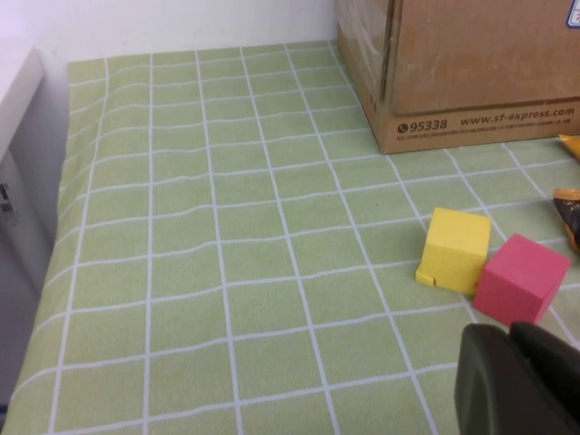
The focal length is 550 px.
1. how wide would u say the yellow cube is
I need it in inches. Answer in JSON.
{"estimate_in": 1.4}
2. Please estimate the real-world length of the yellow cube, taking its longest visible dimension. I need it in inches. Answer in JSON.
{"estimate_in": 2.0}
